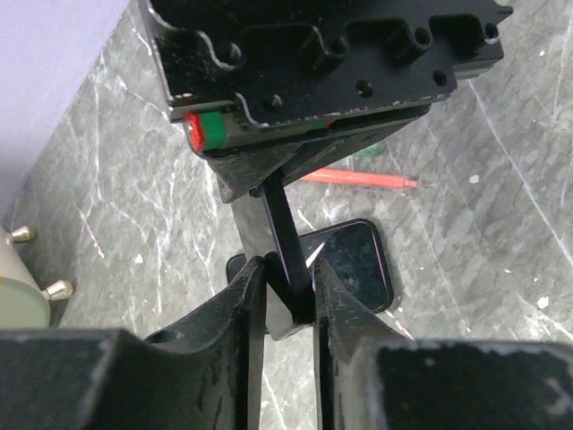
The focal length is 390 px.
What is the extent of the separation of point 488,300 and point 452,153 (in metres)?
0.110

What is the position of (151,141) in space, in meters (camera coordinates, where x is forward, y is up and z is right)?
(0.464, 0.086, -0.158)

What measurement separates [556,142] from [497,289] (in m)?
0.107

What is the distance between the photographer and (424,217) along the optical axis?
290 mm

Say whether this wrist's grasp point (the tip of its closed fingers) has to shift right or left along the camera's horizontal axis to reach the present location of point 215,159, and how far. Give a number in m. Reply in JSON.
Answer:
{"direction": "left", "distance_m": 0.018}

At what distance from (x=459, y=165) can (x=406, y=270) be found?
89 millimetres

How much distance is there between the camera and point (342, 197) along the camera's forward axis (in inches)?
12.92

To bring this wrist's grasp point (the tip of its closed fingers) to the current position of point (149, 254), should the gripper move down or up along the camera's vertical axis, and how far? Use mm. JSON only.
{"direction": "down", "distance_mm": 27}

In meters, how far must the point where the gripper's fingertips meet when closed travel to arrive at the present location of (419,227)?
0.174

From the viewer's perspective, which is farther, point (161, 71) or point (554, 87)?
point (554, 87)

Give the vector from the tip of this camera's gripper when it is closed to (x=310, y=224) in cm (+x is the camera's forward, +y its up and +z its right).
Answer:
(19.2, 1.0, 1.8)

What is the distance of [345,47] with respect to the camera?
0.072 meters

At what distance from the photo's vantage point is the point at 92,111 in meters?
0.534

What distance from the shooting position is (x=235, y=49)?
6.5 centimetres

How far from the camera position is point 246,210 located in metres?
0.158

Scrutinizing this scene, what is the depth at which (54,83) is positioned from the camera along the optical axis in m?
0.541

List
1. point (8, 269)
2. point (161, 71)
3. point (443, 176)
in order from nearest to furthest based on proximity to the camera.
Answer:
1. point (161, 71)
2. point (443, 176)
3. point (8, 269)

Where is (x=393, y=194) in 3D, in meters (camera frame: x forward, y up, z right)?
(0.305, 0.016, 0.086)

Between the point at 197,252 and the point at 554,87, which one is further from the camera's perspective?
the point at 197,252

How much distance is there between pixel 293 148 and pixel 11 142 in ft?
2.030

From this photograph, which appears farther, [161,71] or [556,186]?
[556,186]

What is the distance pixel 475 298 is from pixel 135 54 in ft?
1.566

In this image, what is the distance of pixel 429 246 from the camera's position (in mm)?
286

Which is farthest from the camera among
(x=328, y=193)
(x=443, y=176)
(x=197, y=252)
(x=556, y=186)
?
(x=197, y=252)

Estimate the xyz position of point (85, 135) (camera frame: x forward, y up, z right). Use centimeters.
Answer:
(53.6, 10.7, -27.0)

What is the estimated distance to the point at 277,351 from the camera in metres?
0.346

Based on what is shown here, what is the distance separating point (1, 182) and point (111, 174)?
0.227 m
